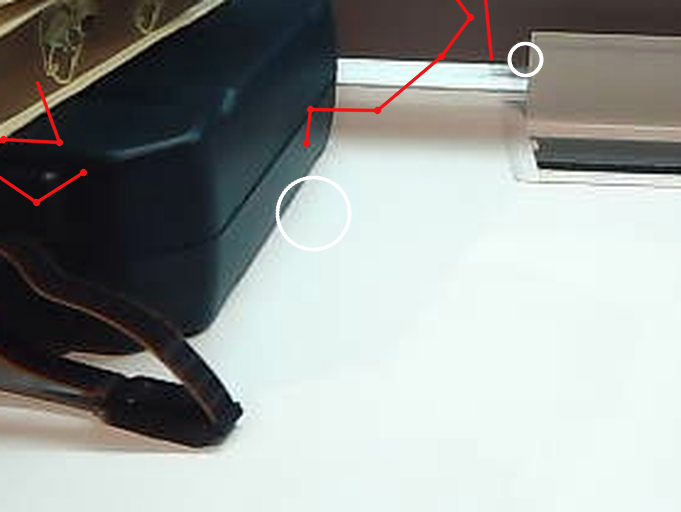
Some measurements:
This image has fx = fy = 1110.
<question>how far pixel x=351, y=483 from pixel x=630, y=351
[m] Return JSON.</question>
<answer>{"result_m": 0.144}</answer>
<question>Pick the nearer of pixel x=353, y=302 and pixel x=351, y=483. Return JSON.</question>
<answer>{"result": "pixel x=351, y=483"}</answer>
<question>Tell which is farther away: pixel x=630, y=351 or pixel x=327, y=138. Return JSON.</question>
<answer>{"result": "pixel x=327, y=138"}</answer>
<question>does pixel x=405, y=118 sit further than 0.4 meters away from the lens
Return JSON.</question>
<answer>{"result": true}</answer>
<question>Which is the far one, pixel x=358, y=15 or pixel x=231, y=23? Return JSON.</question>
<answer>{"result": "pixel x=358, y=15"}</answer>
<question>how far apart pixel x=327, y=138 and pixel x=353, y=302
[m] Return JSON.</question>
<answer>{"result_m": 0.178}</answer>
